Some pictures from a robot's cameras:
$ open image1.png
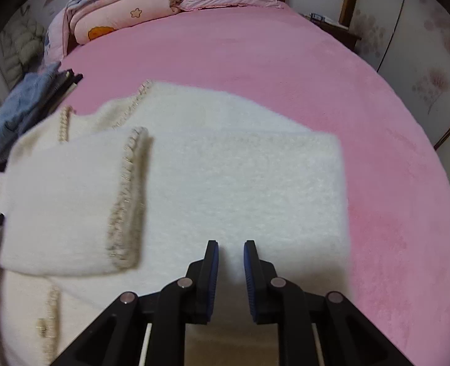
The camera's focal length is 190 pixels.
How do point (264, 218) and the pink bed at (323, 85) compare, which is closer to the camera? point (264, 218)
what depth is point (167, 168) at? 16.0 cm
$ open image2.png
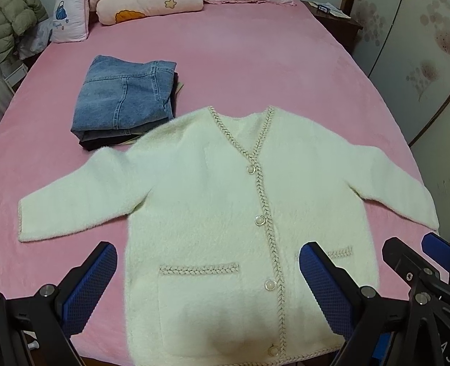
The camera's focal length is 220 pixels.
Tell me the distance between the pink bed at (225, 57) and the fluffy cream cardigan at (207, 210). 59.8 cm
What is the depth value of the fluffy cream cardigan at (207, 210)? 46.3 cm
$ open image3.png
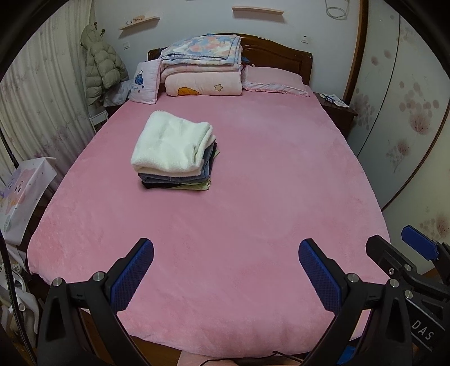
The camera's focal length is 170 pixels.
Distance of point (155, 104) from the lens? 113.9 cm
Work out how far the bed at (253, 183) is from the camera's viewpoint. 63.0 cm
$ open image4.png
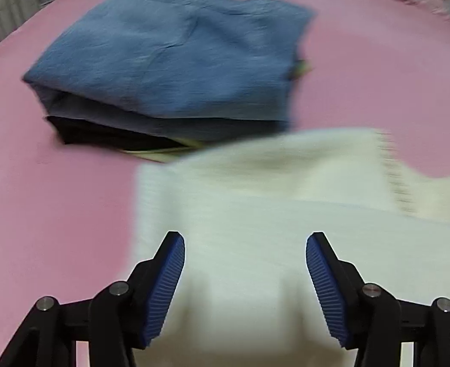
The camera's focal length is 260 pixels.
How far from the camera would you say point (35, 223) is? 21.7 cm
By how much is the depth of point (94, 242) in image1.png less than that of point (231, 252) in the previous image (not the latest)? 34.9 cm
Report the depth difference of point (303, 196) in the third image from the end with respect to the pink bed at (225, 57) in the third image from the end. -24.8 cm
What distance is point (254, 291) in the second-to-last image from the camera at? 39.4 cm
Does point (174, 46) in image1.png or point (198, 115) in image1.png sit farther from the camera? point (174, 46) in image1.png
